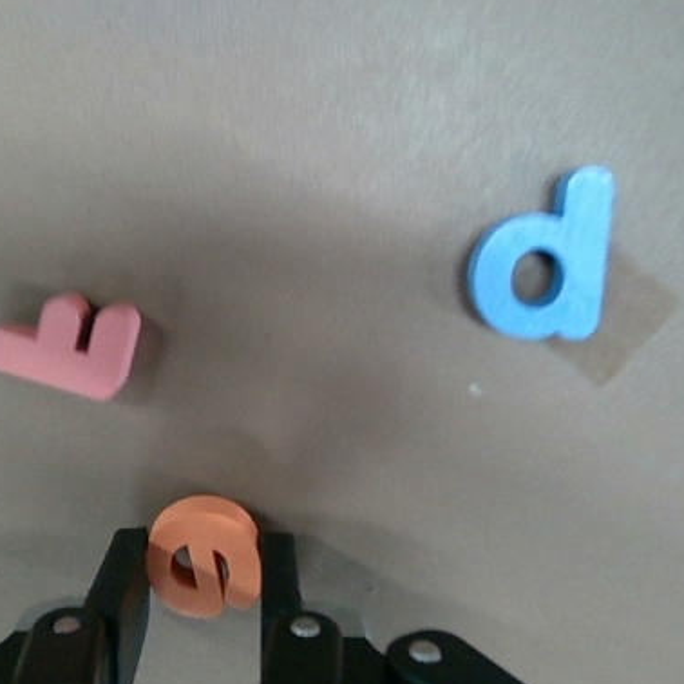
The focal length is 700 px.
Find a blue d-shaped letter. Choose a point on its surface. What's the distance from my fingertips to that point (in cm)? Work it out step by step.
Where the fingertips would meet: at (208, 576), depth ≈ 16.4 cm
Blue d-shaped letter: at (572, 232), depth ≈ 13.5 cm
Forward = object depth − fingertip depth = 13.5 − 16.4 = -2.9 cm
Right of the fingertips ≈ 7.2 cm
Down from the fingertips ≈ -7.7 cm
Distance = √(forward² + right² + down²) = √((-2.9)² + 7.2² + (-7.7)²) = 10.9 cm
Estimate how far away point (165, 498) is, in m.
0.161
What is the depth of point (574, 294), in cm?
13.7
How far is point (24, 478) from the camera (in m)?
0.163
